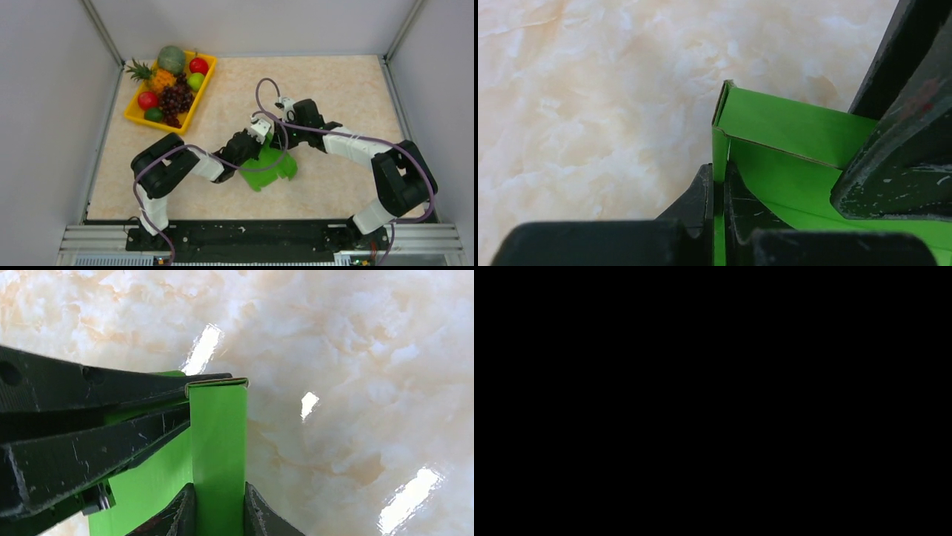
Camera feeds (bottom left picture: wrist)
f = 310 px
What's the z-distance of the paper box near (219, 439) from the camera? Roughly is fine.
Its depth is about 122 millimetres.
